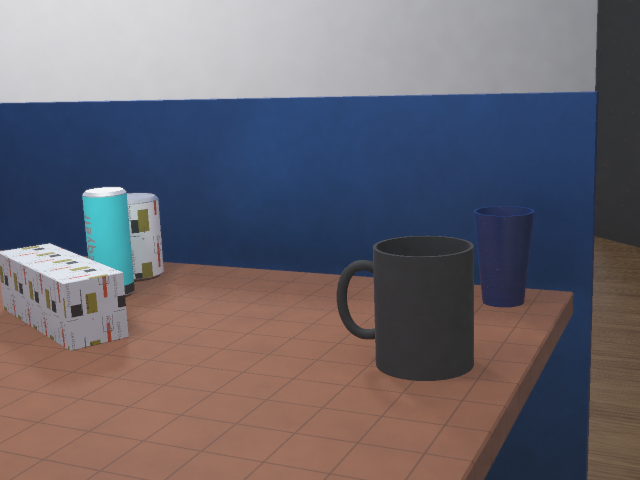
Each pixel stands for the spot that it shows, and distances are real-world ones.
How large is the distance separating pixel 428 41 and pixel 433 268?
3838 millimetres

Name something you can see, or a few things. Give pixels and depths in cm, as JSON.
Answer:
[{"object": "box", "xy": [64, 295], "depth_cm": 86.6}, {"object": "can", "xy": [109, 231], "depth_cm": 104.7}]

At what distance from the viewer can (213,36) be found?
399.9 cm

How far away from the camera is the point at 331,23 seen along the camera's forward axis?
13.774 feet

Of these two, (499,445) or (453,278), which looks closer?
(499,445)

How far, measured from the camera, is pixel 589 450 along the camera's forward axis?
7.601 feet

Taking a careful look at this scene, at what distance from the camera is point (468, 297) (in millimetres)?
764

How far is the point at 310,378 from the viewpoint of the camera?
2.552ft

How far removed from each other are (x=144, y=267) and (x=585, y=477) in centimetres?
65.4

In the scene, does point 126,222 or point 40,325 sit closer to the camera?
point 40,325

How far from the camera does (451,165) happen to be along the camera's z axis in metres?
1.145

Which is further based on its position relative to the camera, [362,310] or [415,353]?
[362,310]

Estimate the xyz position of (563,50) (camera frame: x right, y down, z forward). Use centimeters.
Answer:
(133.2, -103.7, 471.4)

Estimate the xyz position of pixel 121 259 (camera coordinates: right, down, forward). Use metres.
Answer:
(-0.244, 0.024, 1.060)

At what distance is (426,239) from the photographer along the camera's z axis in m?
0.823

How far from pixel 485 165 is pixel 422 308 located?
43.0cm

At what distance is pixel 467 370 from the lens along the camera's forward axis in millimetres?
777

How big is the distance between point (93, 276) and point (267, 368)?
217 mm
